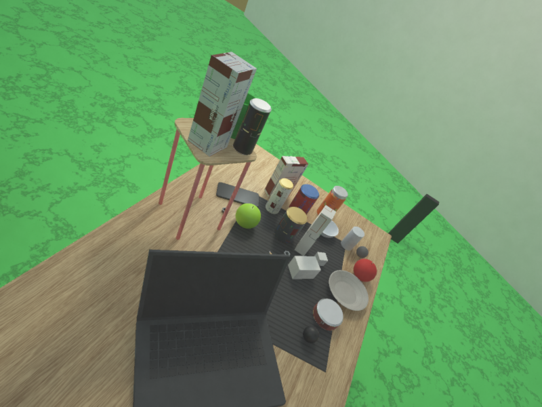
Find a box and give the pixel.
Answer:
(220, 102)

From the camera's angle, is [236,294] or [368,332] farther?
[368,332]

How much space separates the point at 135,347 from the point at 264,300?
0.31 metres

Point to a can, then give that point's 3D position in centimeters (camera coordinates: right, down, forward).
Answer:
[279, 196], at (2.9, -2.4, 110.9)

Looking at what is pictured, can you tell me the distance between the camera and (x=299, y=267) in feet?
3.19

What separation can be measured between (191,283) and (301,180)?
30.93 inches

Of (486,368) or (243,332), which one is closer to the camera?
(243,332)

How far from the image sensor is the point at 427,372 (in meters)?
1.74

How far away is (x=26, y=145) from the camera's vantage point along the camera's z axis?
1.73 meters

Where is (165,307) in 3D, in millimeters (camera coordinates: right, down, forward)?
(-237, 234, 732)

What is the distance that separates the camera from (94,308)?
71.9 centimetres

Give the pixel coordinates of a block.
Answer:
[321, 258]

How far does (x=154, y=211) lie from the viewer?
0.97 m

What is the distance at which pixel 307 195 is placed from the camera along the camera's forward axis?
3.750 feet

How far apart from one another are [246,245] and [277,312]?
0.23m

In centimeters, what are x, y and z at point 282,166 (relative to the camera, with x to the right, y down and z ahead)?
(3.9, -13.0, 114.2)

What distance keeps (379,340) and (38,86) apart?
2582mm

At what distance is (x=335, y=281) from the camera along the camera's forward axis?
1.05m

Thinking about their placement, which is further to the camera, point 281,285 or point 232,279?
point 281,285

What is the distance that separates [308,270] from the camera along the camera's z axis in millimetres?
981
